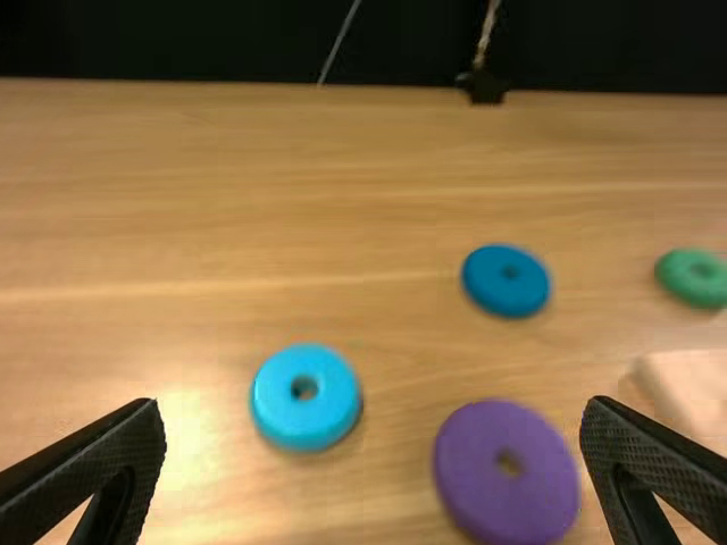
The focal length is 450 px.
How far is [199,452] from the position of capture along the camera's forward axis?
0.237 metres

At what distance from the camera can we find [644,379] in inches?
11.45

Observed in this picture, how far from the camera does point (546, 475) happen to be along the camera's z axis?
0.733 feet

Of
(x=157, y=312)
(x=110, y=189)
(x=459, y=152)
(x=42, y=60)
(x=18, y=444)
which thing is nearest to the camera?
(x=18, y=444)

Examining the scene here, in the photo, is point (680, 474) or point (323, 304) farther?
point (323, 304)

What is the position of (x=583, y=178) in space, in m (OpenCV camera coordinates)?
(0.232, -0.098, 0.474)

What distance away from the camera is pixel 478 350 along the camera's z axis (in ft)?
0.990

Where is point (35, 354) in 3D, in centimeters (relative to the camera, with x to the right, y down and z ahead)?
(-20.3, 5.2, 26.9)

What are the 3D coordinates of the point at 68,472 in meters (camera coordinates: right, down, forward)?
(-0.042, 0.029, 0.062)

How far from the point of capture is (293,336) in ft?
0.973

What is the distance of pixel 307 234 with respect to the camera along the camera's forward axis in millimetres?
370

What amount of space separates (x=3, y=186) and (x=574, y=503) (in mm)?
482

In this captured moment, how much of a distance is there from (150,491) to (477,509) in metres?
0.177

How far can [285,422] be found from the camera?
0.233 metres

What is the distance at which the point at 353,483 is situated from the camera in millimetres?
233

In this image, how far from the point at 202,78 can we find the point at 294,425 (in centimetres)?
53.9

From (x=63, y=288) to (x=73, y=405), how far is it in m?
0.097

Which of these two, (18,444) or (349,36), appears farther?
(349,36)

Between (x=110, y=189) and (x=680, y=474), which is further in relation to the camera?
(x=110, y=189)

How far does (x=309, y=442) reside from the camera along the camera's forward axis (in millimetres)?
232

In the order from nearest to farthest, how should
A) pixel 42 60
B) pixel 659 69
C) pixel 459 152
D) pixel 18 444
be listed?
pixel 18 444, pixel 459 152, pixel 42 60, pixel 659 69

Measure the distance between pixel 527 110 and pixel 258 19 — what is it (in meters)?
0.369

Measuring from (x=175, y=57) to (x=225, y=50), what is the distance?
66 mm
